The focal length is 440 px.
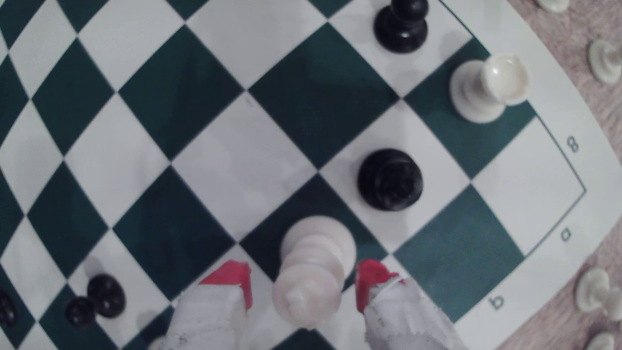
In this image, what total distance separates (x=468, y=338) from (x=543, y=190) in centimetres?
6.1

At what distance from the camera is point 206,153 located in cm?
14.7

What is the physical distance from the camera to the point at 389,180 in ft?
0.348

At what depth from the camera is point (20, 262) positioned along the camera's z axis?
15.5 cm

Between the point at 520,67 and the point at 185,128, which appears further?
the point at 185,128

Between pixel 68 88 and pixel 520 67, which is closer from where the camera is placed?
pixel 520 67

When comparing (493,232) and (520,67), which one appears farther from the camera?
(493,232)

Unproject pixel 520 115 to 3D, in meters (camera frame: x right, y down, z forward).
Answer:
(0.075, -0.022, 0.138)

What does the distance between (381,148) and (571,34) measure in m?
0.095

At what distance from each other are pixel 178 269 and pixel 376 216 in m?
0.073

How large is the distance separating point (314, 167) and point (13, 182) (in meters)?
0.140

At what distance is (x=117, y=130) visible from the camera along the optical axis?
0.149 m

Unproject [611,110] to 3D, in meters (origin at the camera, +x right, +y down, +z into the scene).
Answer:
(0.123, -0.028, 0.135)

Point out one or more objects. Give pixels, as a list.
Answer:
- king [309,265]

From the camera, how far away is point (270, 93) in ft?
0.474

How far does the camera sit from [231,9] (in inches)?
5.70

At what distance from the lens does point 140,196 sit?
0.149 m

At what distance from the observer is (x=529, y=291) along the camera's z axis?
0.139 meters
